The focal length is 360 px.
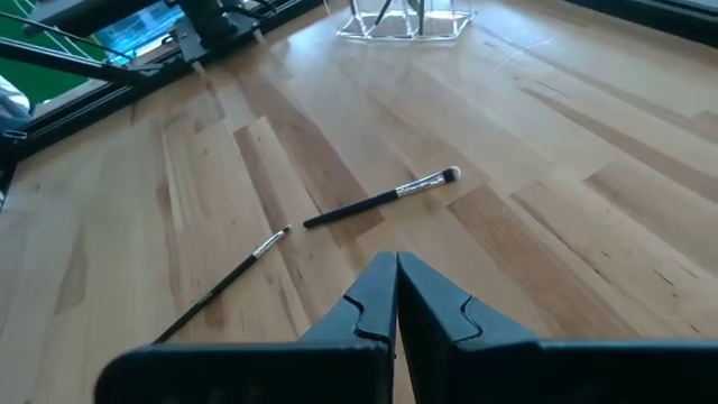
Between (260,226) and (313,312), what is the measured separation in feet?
0.343

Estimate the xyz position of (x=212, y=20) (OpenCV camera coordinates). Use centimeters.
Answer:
(-23.4, -27.9, 55.3)

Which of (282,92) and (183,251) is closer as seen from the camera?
(183,251)

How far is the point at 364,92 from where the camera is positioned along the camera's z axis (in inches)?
16.24

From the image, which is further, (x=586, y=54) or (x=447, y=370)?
(x=586, y=54)

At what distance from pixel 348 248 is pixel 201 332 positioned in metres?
0.130

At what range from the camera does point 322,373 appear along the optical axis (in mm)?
35

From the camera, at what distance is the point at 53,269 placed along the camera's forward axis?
1.215ft

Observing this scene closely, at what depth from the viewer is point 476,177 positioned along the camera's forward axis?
0.299 meters

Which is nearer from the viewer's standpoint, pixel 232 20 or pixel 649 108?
pixel 649 108

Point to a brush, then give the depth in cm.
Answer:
[386,196], 30.6 cm

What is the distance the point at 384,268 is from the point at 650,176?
0.865 ft

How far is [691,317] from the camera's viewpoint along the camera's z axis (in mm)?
203

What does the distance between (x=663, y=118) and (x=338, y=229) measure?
275 millimetres

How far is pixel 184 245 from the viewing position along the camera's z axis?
341 mm

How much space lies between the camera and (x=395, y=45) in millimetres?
457

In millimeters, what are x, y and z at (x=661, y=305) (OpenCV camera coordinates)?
(172, 60, 211)

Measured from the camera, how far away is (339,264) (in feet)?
0.933
